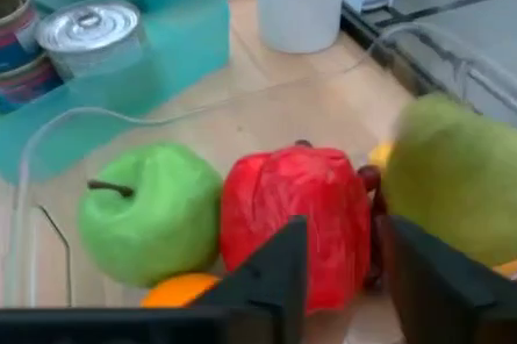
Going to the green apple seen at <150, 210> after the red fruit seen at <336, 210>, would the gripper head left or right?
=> Left
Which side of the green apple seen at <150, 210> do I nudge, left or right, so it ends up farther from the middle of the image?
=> Right
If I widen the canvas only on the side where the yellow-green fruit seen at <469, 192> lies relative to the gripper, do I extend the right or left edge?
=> Right
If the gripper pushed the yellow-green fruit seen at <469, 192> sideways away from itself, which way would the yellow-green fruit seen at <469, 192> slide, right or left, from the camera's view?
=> Right
